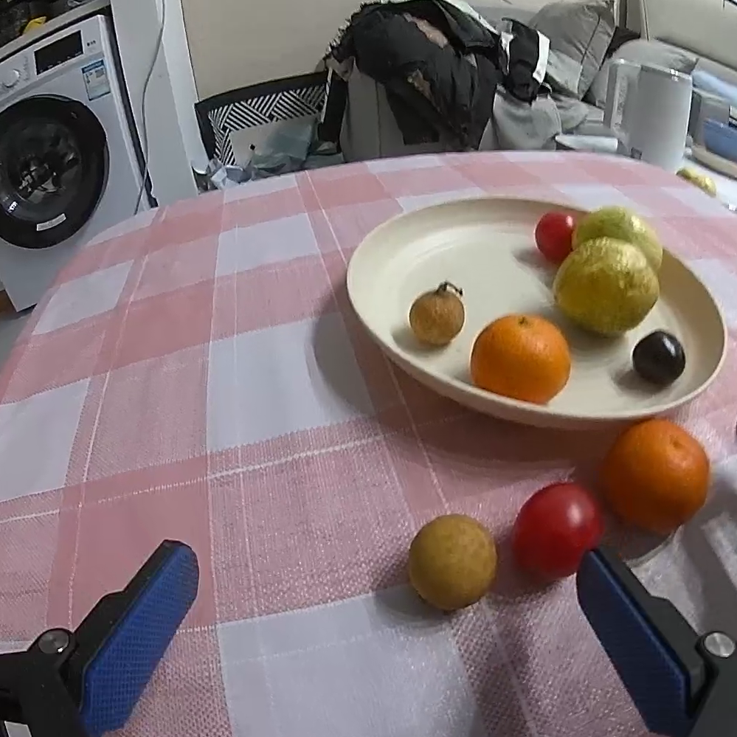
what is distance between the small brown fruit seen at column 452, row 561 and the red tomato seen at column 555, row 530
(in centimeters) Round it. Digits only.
4
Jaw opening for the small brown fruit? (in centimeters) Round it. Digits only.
3
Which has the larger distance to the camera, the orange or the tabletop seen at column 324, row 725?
orange
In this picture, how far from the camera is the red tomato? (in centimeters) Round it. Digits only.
14
